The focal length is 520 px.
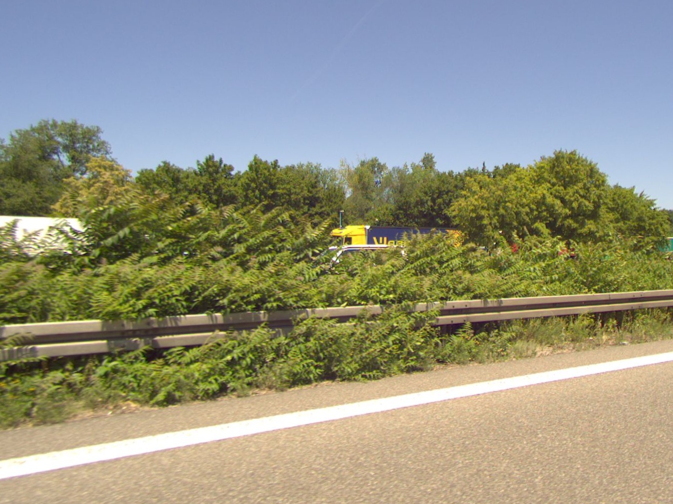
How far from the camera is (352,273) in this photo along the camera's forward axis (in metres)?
7.67

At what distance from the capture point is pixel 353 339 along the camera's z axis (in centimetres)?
578

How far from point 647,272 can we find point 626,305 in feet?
7.14

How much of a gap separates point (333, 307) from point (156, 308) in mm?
1919

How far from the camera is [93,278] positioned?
587 centimetres

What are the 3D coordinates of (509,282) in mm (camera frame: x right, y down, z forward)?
(2673, 445, 7862)

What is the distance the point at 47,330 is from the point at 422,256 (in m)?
5.51

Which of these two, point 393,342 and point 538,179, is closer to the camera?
point 393,342

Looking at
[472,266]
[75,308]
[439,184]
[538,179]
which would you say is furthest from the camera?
[439,184]

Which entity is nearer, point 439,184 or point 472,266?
point 472,266

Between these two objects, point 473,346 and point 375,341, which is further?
point 473,346

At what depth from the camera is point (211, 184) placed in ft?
190

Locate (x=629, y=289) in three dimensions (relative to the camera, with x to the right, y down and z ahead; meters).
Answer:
(5.09, 0.62, 8.68)

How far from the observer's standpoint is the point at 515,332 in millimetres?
7674

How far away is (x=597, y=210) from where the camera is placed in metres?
42.3

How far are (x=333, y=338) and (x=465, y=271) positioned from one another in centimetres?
272

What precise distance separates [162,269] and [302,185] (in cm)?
5854

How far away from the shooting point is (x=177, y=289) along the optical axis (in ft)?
18.3

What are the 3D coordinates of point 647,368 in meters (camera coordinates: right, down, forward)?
(3.70, 1.34, 5.95)

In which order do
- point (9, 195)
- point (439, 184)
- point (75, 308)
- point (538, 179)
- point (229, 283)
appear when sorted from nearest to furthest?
point (75, 308)
point (229, 283)
point (538, 179)
point (9, 195)
point (439, 184)

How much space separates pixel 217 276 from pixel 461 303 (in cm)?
327

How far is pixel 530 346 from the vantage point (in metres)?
6.88

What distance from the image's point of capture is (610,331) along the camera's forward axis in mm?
8240
